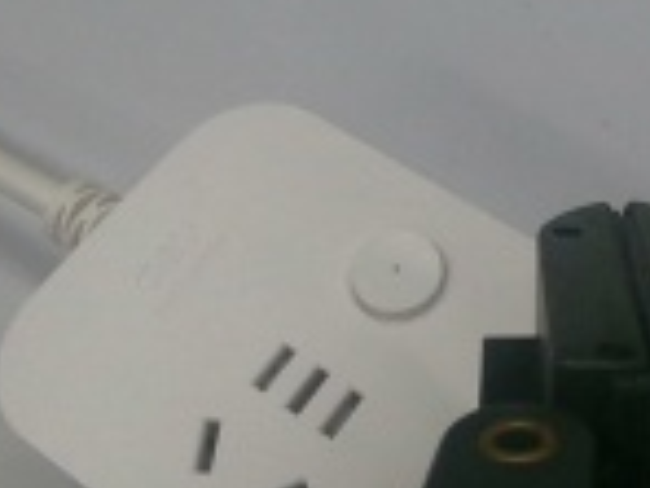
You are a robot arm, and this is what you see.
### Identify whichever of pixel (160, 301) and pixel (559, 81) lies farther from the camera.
pixel (559, 81)

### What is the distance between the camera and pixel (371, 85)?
201 mm

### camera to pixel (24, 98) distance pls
215 mm

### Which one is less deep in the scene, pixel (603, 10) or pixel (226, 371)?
pixel (226, 371)

